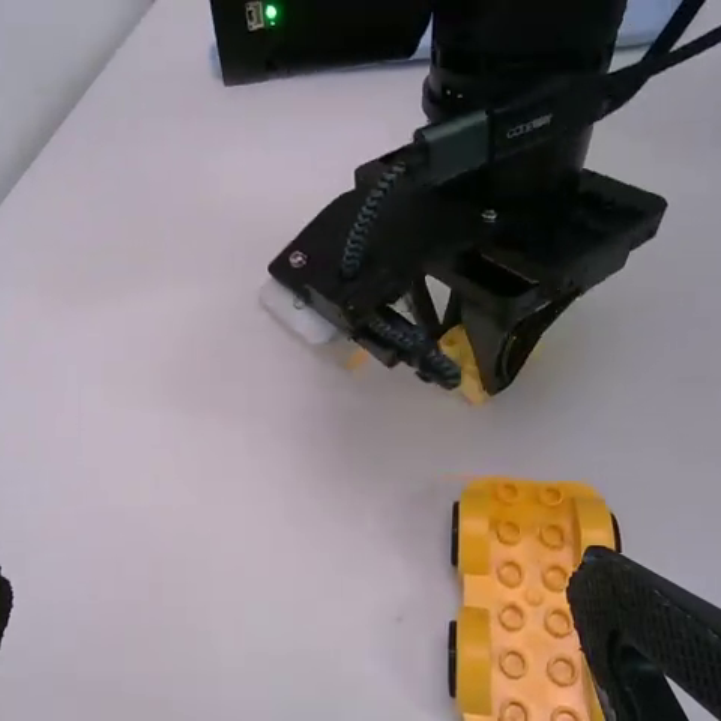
Centering the tool tip on the yellow car near x=524, y=533 calls for a sideways translation of 0.10 metres to the right.
